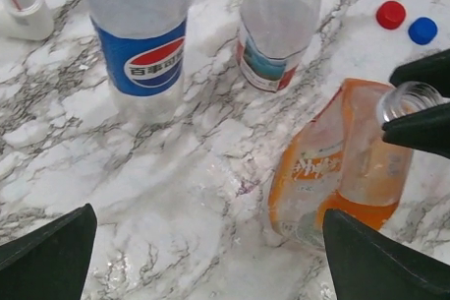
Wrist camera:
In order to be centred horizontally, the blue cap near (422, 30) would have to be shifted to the left.
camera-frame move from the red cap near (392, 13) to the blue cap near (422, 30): 3.5 cm right, 2.0 cm down and 0.1 cm back
